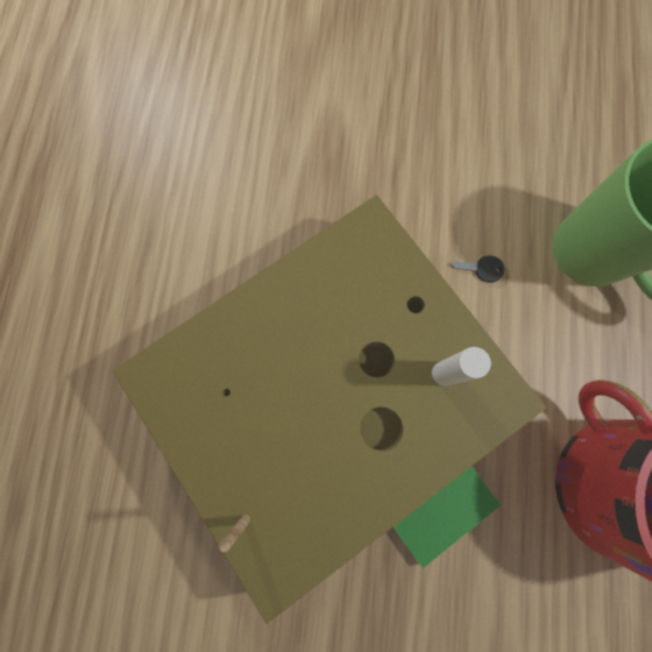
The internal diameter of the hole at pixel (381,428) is 3 centimeters.
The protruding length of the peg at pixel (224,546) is 5 centimeters.
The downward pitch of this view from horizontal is 78 degrees.
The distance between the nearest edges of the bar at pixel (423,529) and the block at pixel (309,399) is 1 centimeter.
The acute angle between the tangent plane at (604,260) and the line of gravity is 3 degrees.
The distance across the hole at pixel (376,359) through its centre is 2 centimeters.
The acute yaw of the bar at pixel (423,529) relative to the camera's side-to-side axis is 36 degrees.
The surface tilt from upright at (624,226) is 2 degrees.
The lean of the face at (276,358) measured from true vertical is 90 degrees.
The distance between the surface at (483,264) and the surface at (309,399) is 18 centimeters.
